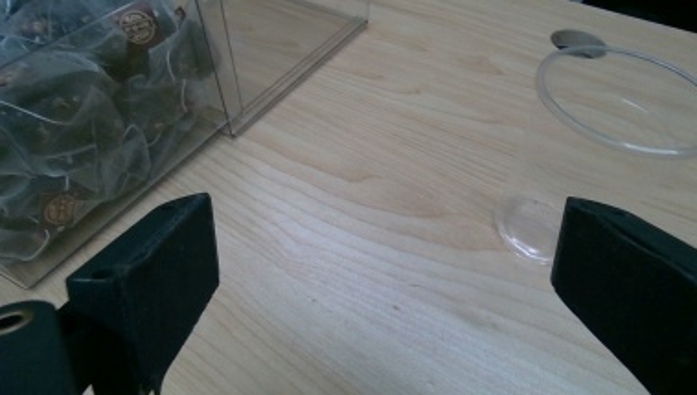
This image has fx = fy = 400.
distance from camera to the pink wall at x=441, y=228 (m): Not in this picture.
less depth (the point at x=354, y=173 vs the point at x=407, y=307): point at x=407, y=307
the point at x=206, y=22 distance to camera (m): 0.215
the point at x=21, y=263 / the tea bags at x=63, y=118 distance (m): 0.073
